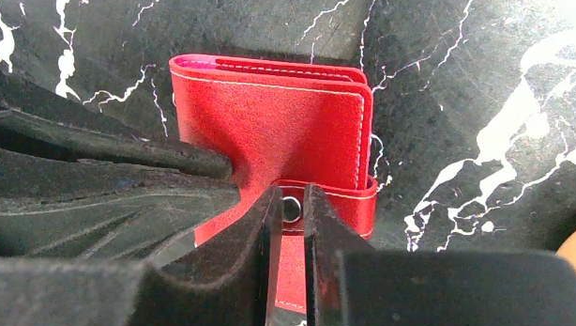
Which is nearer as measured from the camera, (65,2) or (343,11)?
(343,11)

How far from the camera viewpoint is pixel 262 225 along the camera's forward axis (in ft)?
0.340

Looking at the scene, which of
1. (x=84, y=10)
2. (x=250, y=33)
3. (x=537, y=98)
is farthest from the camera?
(x=84, y=10)

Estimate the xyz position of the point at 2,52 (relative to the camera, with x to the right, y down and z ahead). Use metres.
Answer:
(-0.134, -0.052, 0.196)

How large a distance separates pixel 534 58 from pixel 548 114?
0.019 metres

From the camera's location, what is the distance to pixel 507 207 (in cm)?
14.4

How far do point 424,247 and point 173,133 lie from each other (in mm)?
118

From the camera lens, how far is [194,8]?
0.151 m

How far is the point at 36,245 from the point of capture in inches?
4.59

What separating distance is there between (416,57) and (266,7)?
2.14 inches

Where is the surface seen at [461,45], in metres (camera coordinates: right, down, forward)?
(0.055, -0.037, 0.124)

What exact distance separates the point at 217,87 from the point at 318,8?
0.045 meters

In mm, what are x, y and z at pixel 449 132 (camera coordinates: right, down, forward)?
(57, -11, 139)

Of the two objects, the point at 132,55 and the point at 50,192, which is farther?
the point at 132,55

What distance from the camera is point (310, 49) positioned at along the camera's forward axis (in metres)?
0.142

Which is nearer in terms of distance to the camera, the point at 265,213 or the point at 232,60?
the point at 265,213

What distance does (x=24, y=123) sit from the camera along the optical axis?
4.31 inches

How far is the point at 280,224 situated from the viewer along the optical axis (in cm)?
14.4

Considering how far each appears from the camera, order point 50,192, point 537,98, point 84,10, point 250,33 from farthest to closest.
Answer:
point 84,10 > point 250,33 > point 537,98 > point 50,192

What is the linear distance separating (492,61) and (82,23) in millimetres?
160

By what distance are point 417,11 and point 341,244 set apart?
80mm

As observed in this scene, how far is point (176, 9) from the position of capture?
0.504ft

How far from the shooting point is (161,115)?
0.589ft
